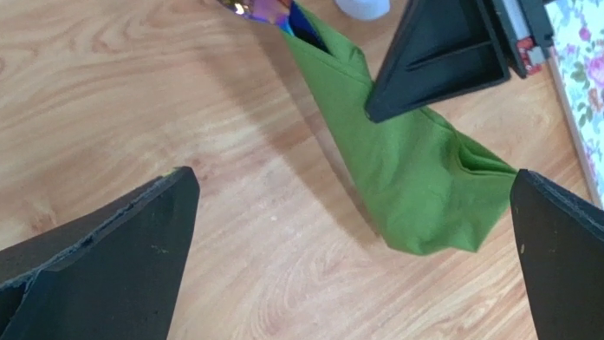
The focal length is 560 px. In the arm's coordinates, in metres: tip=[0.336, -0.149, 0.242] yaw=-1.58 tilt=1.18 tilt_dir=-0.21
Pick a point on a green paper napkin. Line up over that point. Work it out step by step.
Green paper napkin: at (431, 179)
Going straight down, the gripper lands at: (194, 230)
Offset right in the picture ≈ 0.129 m
Offset up in the picture ≈ 0.032 m
Picture right, in the arm's axes = (cos(yaw), sin(yaw)) = (cos(-1.58), sin(-1.58)) = (-0.009, -1.000)
Picture up, in the arm's axes = (-sin(yaw), cos(yaw)) = (1.000, -0.009)
Move = offset right × picture right + offset up × picture up = 0.129 × (-0.009, -1.000) + 0.032 × (1.000, -0.009) = (0.031, -0.129) m
New position = tip + move = (0.336, -0.149) + (0.031, -0.129) = (0.367, -0.278) m
Length of the move = √(0.031² + (-0.129)²) = 0.133 m
Already lined up (within 0.02 m)? 0.133 ≥ 0.02, so no
